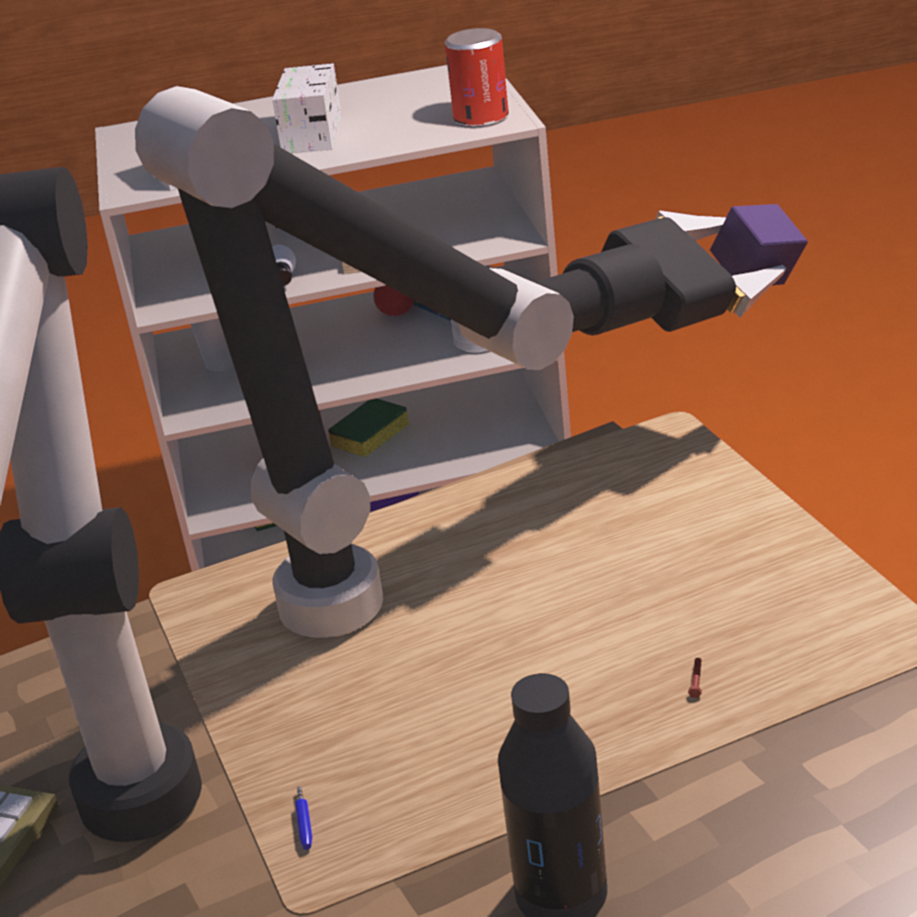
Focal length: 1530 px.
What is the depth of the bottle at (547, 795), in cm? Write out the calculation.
True span: about 5.1 cm
Endpoints: (503, 800), (599, 791)
Span in pixels = sqrt((599 - 503)^2 + (800 - 791)^2) = 96 px
Distance = focal length * true span / span in pixels = 1530 * 5.1 / 96 = 81.3 cm
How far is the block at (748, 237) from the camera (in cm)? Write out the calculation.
True span: about 6.8 cm
Endpoints: (722, 223), (796, 262)
Span in pixels = sqrt((796 - 722)^2 + (262 - 223)^2) = 84 px
Distance = focal length * true span / span in pixels = 1530 * 6.8 / 84 = 123.9 cm
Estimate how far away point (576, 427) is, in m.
2.946
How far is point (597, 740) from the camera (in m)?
0.959
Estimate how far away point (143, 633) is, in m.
1.104
